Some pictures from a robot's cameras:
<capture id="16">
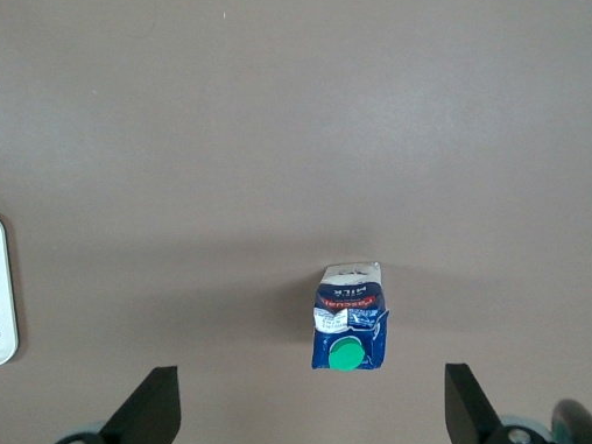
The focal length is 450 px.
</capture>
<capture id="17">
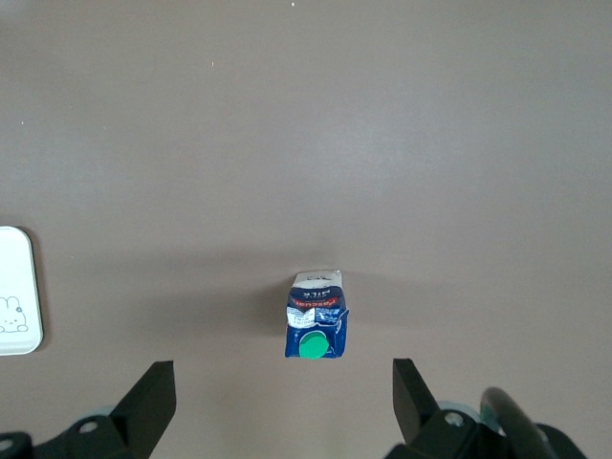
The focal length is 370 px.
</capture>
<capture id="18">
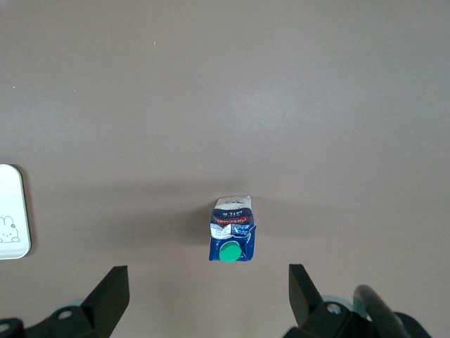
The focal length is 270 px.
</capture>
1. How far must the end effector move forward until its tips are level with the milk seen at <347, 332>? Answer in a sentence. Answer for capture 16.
Moving straight along its axis, the tool tip reaches the level of the milk seen at <347, 332> after 25.5 cm.
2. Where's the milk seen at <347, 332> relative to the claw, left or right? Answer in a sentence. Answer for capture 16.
Relative to the gripper, the milk seen at <347, 332> is on the right.
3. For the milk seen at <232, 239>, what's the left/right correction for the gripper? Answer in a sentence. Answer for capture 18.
The left/right displacement of the milk seen at <232, 239> relative to the tool tip is 2.2 cm to the right.
